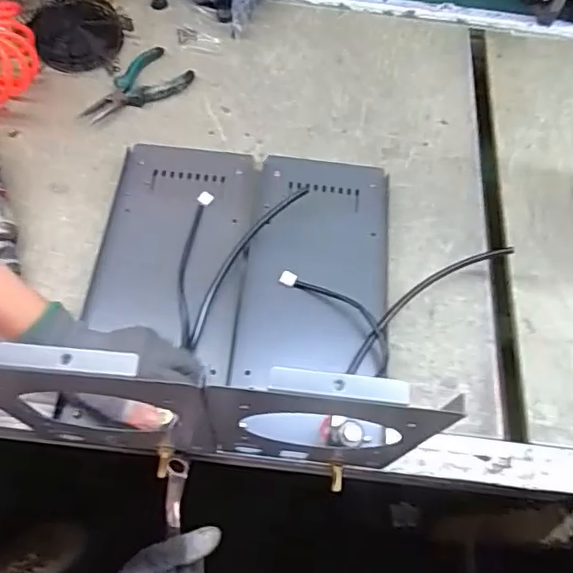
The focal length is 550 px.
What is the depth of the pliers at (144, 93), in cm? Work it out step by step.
Edge pixels: (80, 115), (193, 70)
Real size across the view ≈ 16.3 cm
Size in the image = √((193 - 80)² + (115 - 70)²) = 122 px
Distance from the camera = focal length × real size / size in the image = 550 × 16.3 / 122 = 73.5 cm
